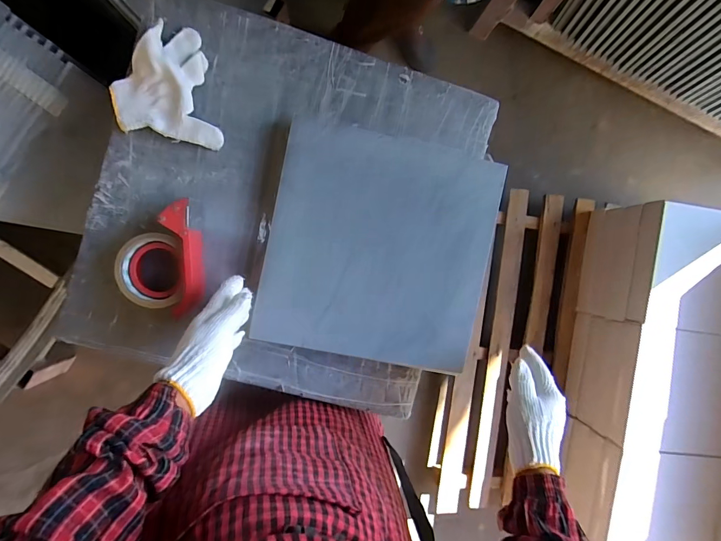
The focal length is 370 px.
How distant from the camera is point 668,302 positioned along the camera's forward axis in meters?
0.971

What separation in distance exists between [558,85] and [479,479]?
129.3cm

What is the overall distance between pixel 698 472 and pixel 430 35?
1425 millimetres

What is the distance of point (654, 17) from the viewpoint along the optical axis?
89.4 cm

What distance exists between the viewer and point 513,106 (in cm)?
110.8

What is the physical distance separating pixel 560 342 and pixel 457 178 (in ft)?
2.878

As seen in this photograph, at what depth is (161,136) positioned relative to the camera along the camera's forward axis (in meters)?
0.489

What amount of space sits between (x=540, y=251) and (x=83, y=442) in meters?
1.187

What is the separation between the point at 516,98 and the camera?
3.579ft

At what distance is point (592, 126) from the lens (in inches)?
49.90

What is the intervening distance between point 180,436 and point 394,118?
1.538 ft

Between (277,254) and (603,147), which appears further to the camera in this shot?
(603,147)

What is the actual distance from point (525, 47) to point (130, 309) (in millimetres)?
1332

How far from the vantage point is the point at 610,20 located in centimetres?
94.8

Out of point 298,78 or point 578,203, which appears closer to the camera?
point 298,78

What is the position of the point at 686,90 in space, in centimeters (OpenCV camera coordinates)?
(99.6, -55.1, 112.0)

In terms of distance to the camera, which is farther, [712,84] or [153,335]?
[712,84]

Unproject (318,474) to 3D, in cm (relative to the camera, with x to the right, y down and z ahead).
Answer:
(-4.4, 21.2, 38.2)

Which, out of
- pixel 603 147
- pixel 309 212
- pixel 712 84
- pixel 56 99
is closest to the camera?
pixel 309 212

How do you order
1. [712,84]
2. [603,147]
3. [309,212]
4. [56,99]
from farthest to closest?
[603,147]
[712,84]
[56,99]
[309,212]

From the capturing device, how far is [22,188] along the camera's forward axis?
0.644 m

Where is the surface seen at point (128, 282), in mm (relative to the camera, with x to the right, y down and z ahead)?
(-294, 15, 463)

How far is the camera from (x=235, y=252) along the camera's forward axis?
0.514m
